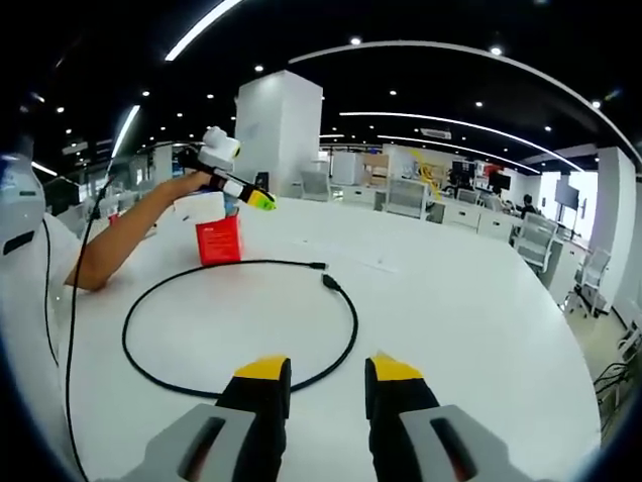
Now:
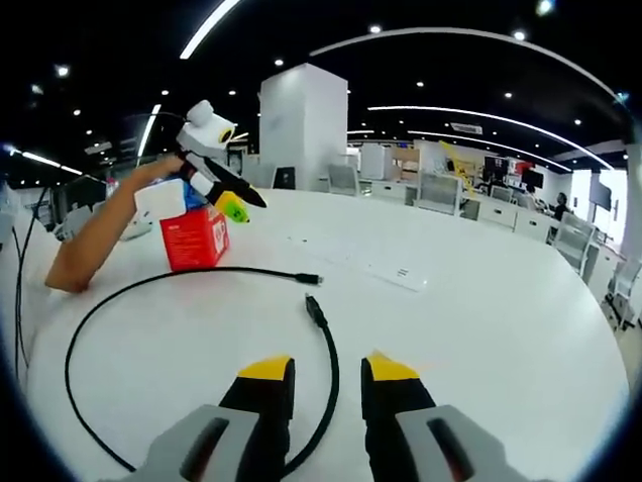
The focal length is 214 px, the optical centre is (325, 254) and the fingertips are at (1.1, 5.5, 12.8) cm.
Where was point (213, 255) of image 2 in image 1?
[240, 250]
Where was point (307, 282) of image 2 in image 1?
[318, 268]
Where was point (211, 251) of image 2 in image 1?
[239, 247]
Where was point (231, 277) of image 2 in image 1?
[257, 268]
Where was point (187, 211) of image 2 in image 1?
[225, 217]
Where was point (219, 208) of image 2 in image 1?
[251, 204]
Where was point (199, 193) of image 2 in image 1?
[232, 196]
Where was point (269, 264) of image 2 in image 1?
[284, 256]
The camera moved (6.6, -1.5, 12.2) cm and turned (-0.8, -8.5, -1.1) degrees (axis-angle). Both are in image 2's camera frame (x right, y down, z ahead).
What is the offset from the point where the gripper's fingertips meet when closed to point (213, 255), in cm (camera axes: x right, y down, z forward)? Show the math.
Match in image 1: (240, 250)
Lens distortion: too large to triangulate
Estimated depth ≈ 30.1 cm
Right of the camera ≈ -17.4 cm
Down from the camera ≈ 0.1 cm
Offset = (right, down, depth) − fingertips = (-17.4, 0.1, 30.1) − (1.1, 5.5, 12.8) = (-18.5, -5.4, 17.3) cm
Is that point where the fingertips would close? no
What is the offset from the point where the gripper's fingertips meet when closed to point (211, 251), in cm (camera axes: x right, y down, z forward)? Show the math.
Match in image 1: (239, 247)
Lens distortion: too large to triangulate
Estimated depth ≈ 29.4 cm
Right of the camera ≈ -17.4 cm
Down from the camera ≈ -0.5 cm
Offset = (right, down, depth) − fingertips = (-17.4, -0.5, 29.4) − (1.1, 5.5, 12.8) = (-18.5, -6.0, 16.6) cm
Is that point where the fingertips would close? no
